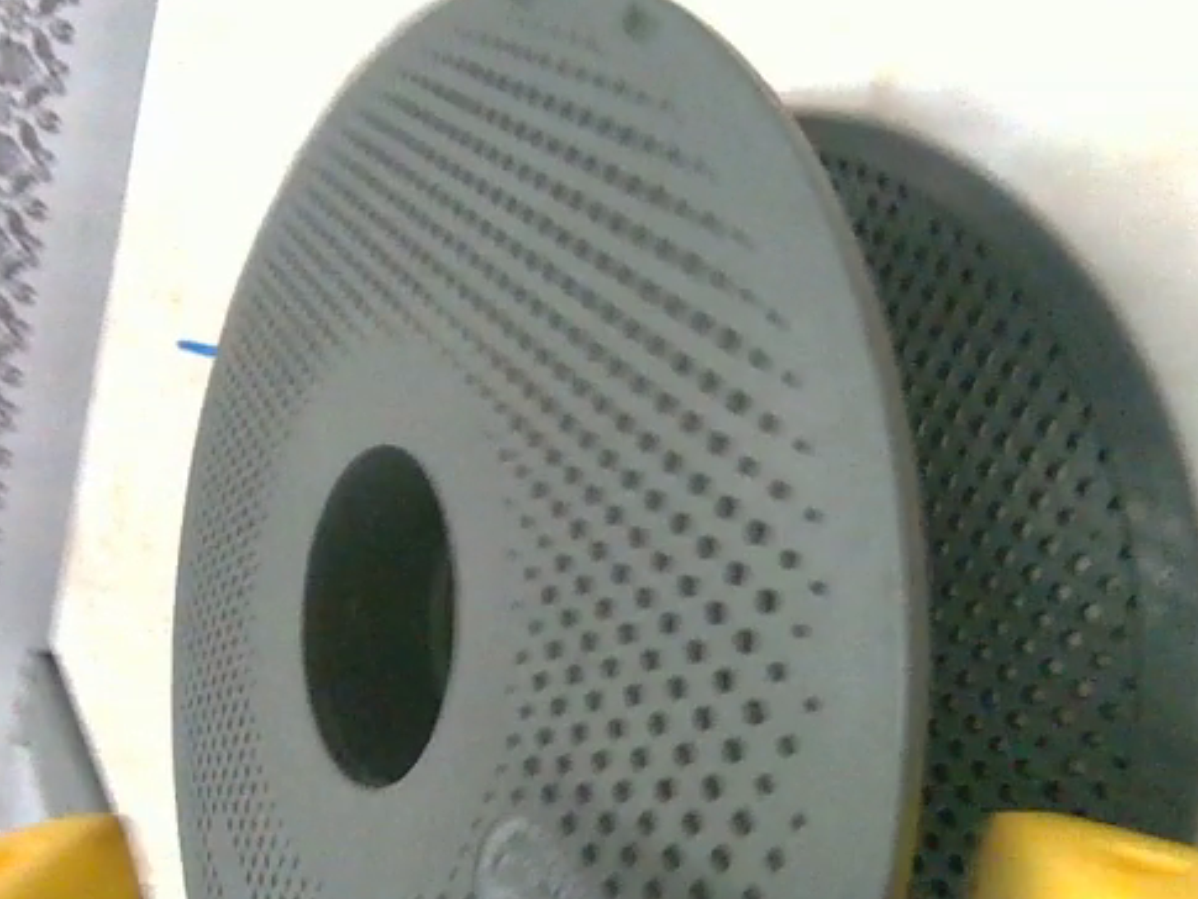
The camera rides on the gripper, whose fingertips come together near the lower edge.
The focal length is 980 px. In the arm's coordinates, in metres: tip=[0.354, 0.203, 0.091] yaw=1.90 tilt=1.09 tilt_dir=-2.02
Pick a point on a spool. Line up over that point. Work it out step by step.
Spool: at (579, 561)
Where the gripper would land: (639, 855)
Error right in the picture ≈ -0.007 m
Error up in the picture ≈ 0.031 m
Picture right, in the arm's axes = (cos(yaw), sin(yaw)) = (cos(1.90), sin(1.90)) = (-0.323, 0.946)
Picture up, in the arm's axes = (-sin(yaw), cos(yaw)) = (-0.946, -0.323)
Move = error right × picture right + error up × picture up = -0.007 × (-0.323, 0.946) + 0.031 × (-0.946, -0.323) = (-0.027, -0.017) m
New position = tip + move = (0.354, 0.203) + (-0.027, -0.017) = (0.327, 0.186) m
Distance to move = √((-0.027)² + (-0.017)²) = 0.032 m
Lined up before moving (within 0.02 m)? 0.032 ≥ 0.02, so no
